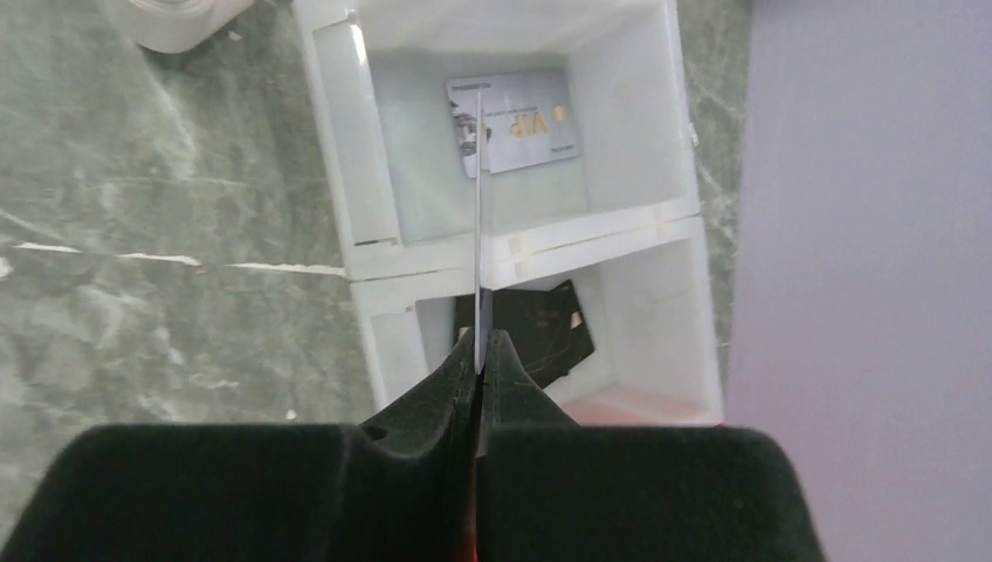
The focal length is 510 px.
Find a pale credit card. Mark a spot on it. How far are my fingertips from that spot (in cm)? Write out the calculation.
Where the fingertips would meet: at (485, 342), depth ≈ 14.9 cm
Pale credit card: at (531, 134), depth ≈ 30.8 cm
Forward = object depth − fingertip depth = 30.8 − 14.9 = 15.9 cm
Right of the fingertips ≈ 2.2 cm
Down from the fingertips ≈ -10.6 cm
Total distance = √(forward² + right² + down²) = √(15.9² + 2.2² + (-10.6)²) = 19.2 cm
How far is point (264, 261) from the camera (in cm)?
23.2
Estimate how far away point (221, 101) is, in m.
0.22
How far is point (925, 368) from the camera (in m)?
0.31
